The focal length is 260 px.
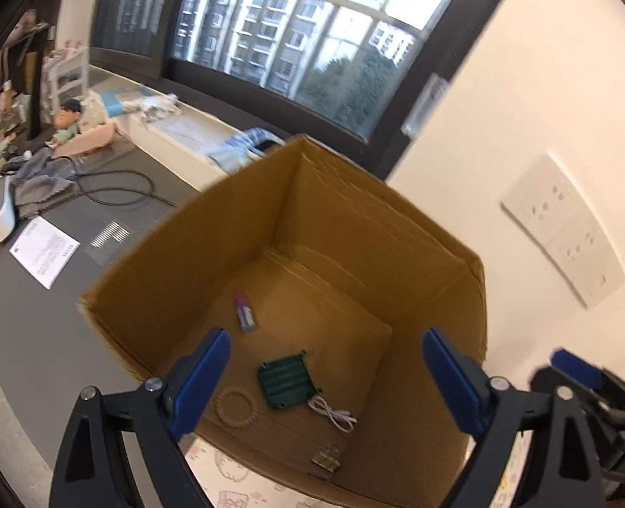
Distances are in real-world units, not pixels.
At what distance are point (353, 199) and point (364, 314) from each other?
0.612ft

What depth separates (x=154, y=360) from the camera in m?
0.234

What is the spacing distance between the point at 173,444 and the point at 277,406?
0.272 meters

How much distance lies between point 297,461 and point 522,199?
408 mm

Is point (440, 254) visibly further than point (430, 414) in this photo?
Yes

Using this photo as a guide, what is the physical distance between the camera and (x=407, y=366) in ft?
0.926

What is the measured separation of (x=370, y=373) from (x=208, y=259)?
26.9 centimetres

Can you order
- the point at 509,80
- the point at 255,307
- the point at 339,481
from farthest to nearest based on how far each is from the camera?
the point at 255,307 → the point at 339,481 → the point at 509,80

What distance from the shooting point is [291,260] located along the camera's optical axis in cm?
41.3

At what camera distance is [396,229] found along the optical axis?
0.306 meters

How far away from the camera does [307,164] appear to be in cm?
31.3

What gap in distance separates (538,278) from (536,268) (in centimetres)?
1.7

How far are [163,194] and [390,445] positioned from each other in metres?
0.516

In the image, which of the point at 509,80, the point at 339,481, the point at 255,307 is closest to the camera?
the point at 509,80

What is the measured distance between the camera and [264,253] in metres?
0.408

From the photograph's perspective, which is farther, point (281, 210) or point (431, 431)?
point (281, 210)

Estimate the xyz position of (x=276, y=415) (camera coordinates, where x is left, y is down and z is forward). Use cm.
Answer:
(4.6, 19.9, 27.6)

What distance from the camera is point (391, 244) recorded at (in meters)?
0.322

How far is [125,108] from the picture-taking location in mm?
420

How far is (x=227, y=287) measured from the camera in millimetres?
356

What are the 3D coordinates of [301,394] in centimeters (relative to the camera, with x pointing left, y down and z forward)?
(1.5, 17.8, 29.7)

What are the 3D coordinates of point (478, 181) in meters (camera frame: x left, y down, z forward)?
(-0.188, -0.084, 0.244)

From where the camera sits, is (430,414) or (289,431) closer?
(430,414)
